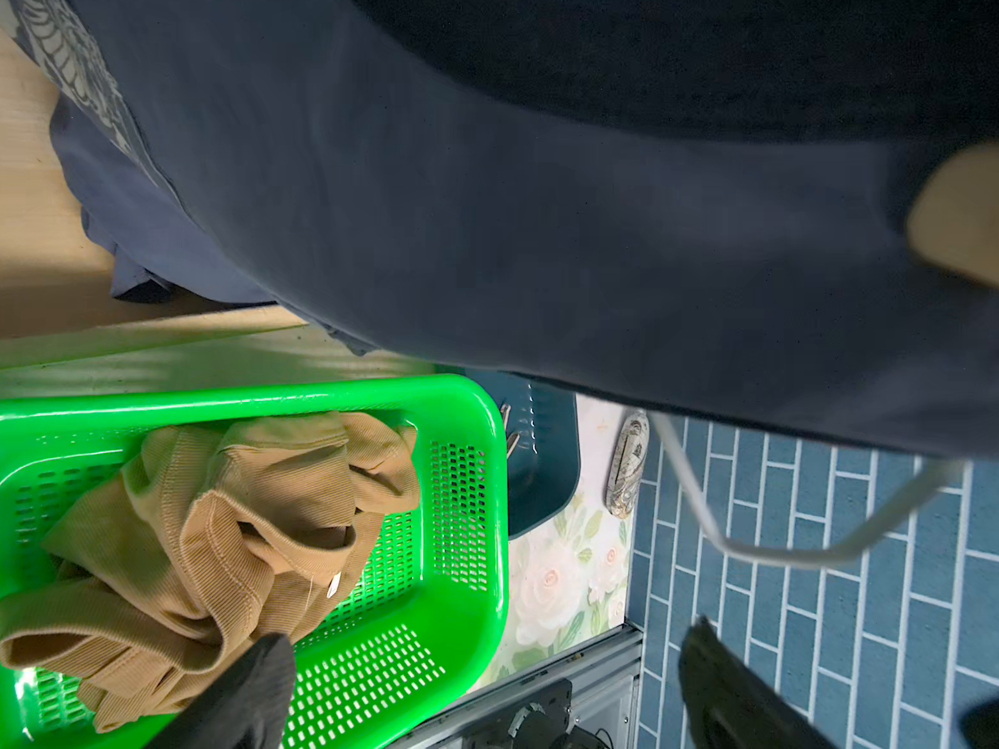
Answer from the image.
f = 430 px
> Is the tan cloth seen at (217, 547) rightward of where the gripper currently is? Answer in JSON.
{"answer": false}
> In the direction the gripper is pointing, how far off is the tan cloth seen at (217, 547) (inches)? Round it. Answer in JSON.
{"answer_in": 5}
